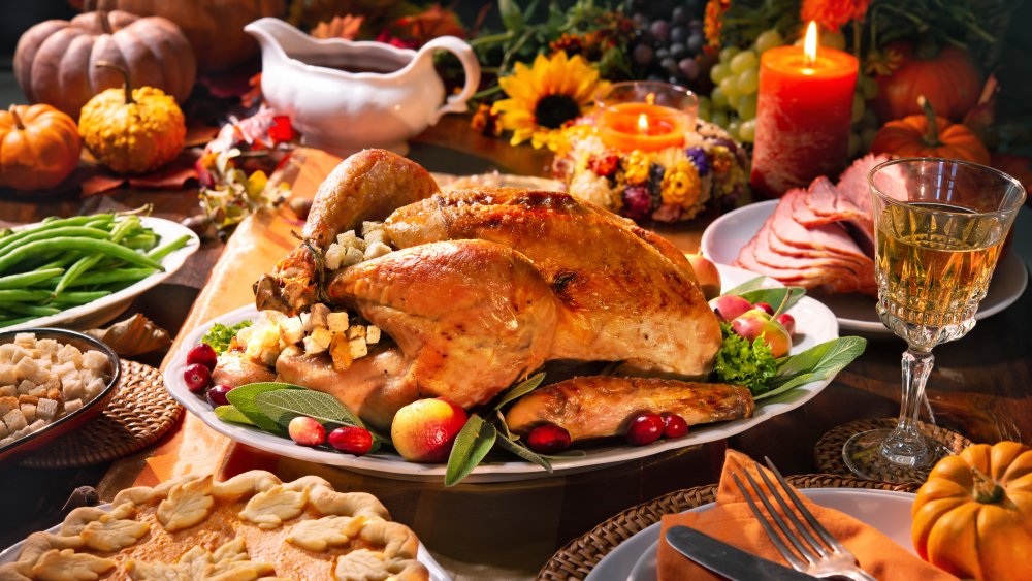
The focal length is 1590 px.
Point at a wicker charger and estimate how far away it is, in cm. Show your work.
Pixel: (116, 423)
Edge pixels: (29, 466), (167, 392)
Apparent span = √((167 − 29)² + (466 − 392)²) = 157 px
Actual span ≈ 10.4 cm
Distance from the camera = focal length × actual span / apparent span = 1590 × 10.4 / 157 = 105.3 cm
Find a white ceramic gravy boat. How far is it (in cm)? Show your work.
Pixel: (357, 86)
Edge pixels: (262, 75), (466, 100)
Apparent span = √((466 − 262)² + (100 − 75)²) = 206 px
Actual span ≈ 19.2 cm
Distance from the camera = focal length × actual span / apparent span = 1590 × 19.2 / 206 = 148.2 cm
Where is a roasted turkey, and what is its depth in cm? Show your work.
Pixel: (488, 290)
Edge pixels: (261, 278), (711, 311)
Apparent span = √((711 − 261)² + (311 − 278)²) = 451 px
Actual span ≈ 28.3 cm
Distance from the camera = focal length × actual span / apparent span = 1590 × 28.3 / 451 = 99.8 cm
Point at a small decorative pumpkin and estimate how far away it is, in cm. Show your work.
Pixel: (97, 41)
Edge pixels: (14, 64), (192, 52)
Apparent span = √((192 − 14)² + (64 − 52)²) = 178 px
Actual span ≈ 17.6 cm
Distance from the camera = focal length × actual span / apparent span = 1590 × 17.6 / 178 = 157.2 cm
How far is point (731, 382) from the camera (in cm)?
102.7
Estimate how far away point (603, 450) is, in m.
0.98
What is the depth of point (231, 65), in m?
1.76
